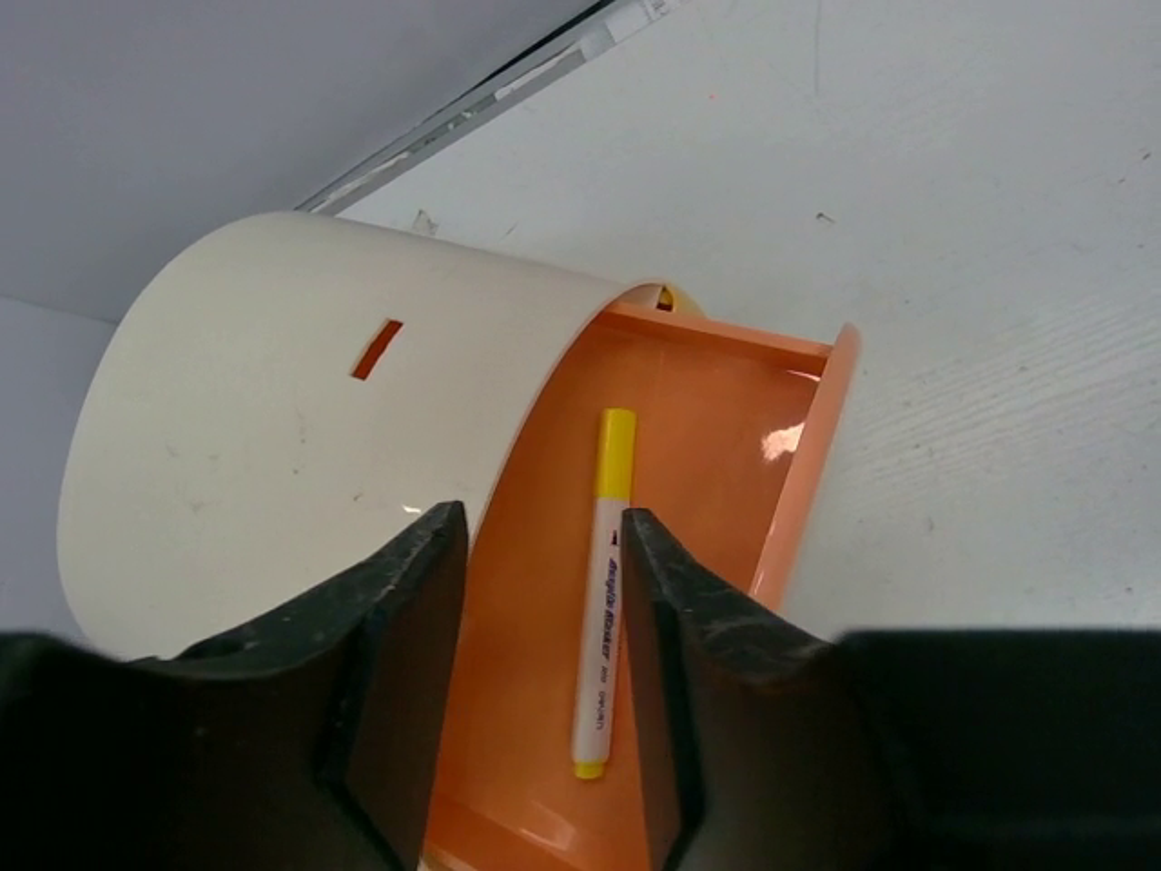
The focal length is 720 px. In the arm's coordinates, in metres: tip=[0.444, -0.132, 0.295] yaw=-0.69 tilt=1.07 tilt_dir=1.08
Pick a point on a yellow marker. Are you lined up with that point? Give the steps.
Yellow marker: pixel (619, 425)
Going straight down, the gripper lands at: (725, 540)
Error right in the image ≈ -0.009 m
Error up in the image ≈ 0.036 m
Image right, in the arm's axes = (cos(yaw), sin(yaw)) = (cos(-0.69), sin(-0.69)) = (0.771, -0.637)
Image up, in the arm's axes = (-sin(yaw), cos(yaw)) = (0.637, 0.771)
Move = error right · image right + error up · image up = -0.009 · (0.771, -0.637) + 0.036 · (0.637, 0.771) = (0.016, 0.033) m
Target = tip + move = (0.444, -0.132) + (0.016, 0.033) = (0.460, -0.099) m
Length of the move = √(0.016² + 0.033²) = 0.037 m
Lined up (within 0.02 m)? 0.037 ≥ 0.02, so no
